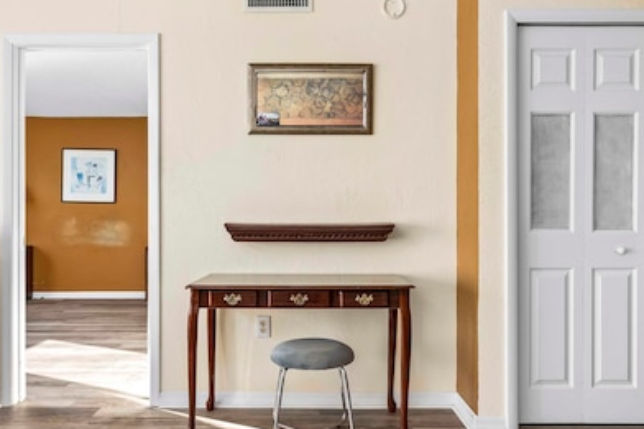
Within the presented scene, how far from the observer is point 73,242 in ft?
26.7

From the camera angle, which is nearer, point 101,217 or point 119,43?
point 119,43

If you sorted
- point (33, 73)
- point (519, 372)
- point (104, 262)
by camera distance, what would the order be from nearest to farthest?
point (519, 372)
point (33, 73)
point (104, 262)

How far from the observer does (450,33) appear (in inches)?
136

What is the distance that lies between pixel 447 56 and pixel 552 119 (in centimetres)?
72

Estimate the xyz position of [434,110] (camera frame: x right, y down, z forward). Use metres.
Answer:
(0.64, -0.59, 3.45)

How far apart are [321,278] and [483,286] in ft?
2.68

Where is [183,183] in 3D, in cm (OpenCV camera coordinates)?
(-79, -18, 346)

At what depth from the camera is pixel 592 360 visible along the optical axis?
3073mm

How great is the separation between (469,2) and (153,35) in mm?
1750

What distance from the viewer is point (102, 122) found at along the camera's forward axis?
8252 millimetres

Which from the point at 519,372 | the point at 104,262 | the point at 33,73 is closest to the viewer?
the point at 519,372

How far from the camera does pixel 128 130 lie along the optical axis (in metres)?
8.27

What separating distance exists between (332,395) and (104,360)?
2.03 metres

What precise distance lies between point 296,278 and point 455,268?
37.1 inches

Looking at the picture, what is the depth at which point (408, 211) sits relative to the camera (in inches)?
136

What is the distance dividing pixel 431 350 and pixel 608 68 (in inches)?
69.2

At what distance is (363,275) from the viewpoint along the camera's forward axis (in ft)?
11.1

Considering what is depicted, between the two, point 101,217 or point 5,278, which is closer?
point 5,278

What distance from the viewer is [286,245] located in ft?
11.3

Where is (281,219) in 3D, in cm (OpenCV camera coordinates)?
(-23, 3, 345)

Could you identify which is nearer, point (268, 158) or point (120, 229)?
point (268, 158)

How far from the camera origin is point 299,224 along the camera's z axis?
337cm
